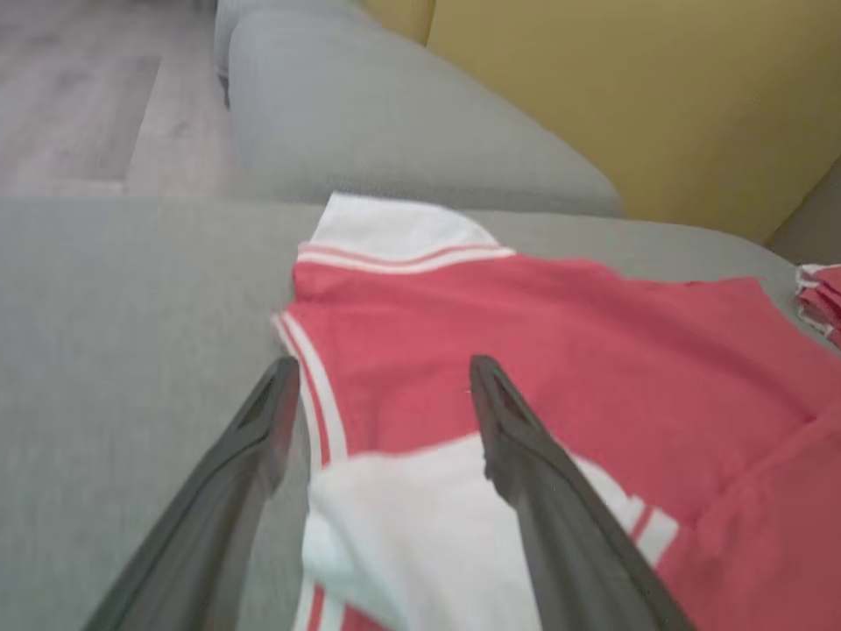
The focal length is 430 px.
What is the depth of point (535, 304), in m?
0.255
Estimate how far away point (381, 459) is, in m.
0.165
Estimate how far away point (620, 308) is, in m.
0.261
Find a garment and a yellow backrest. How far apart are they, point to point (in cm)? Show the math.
Garment: at (672, 379), depth ~ 23.8 cm
Yellow backrest: at (710, 95), depth ~ 59.0 cm
Gap in the image plane ~ 47.9 cm
Depth gap = 59.0 - 23.8 = 35.2 cm
Straight-line distance = sqrt(gap in the image plane**2 + depth gap**2) = sqrt(47.9**2 + 35.2**2) = 59.4 cm
